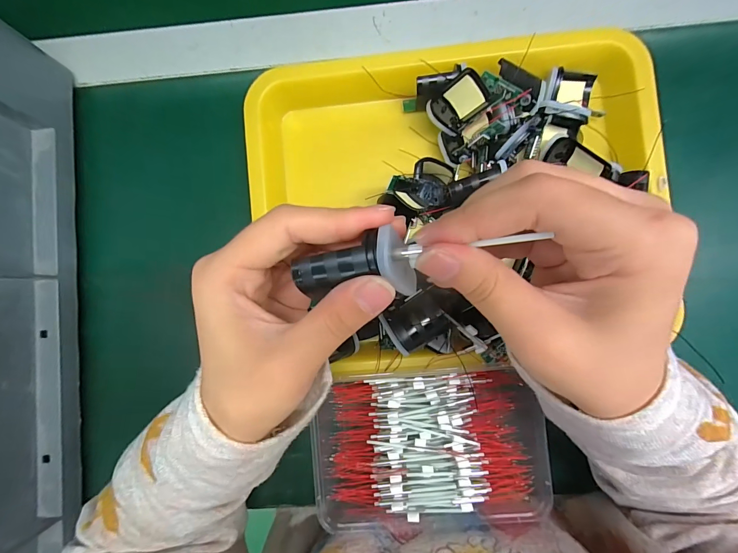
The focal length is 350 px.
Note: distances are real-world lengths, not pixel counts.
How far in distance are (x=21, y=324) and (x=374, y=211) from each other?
12.65 inches

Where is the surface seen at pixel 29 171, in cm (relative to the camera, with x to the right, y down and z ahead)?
(-28.7, -8.9, 29.4)

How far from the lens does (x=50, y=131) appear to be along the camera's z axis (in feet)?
0.97

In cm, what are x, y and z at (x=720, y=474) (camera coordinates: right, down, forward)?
(18.0, 10.2, 17.8)

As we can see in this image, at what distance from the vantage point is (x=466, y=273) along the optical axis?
0.12 m

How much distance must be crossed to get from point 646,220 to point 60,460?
41.7 cm

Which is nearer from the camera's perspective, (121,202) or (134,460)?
(134,460)

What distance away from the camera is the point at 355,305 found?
12.4 centimetres

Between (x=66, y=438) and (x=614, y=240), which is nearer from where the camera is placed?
(x=614, y=240)

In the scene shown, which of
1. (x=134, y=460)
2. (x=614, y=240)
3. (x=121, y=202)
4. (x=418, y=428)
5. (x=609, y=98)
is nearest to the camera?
(x=614, y=240)

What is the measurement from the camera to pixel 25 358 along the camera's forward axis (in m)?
0.28

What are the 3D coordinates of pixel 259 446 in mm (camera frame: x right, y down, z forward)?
(-48, 76, 154)

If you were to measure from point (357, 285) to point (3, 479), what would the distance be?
1.072 feet

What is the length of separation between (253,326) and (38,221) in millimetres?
291

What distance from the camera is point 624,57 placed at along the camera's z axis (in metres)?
0.28

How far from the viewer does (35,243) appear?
11.63 inches

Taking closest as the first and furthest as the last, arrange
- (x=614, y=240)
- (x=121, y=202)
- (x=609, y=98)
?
(x=614, y=240), (x=609, y=98), (x=121, y=202)

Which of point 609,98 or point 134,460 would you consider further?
point 609,98

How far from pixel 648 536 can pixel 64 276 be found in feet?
1.51

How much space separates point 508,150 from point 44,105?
1.242 feet

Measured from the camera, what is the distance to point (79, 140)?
1.060 ft

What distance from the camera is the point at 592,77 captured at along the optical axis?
300mm

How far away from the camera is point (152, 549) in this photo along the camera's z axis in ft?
0.69
